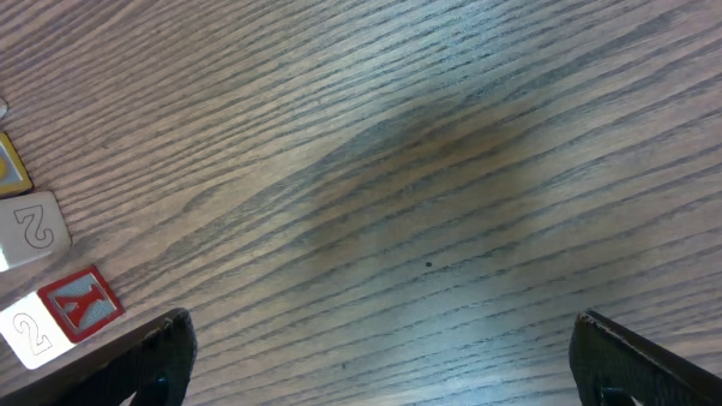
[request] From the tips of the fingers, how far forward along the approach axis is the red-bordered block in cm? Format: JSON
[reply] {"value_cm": 7.0}
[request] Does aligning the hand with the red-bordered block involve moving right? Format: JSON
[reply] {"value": false}
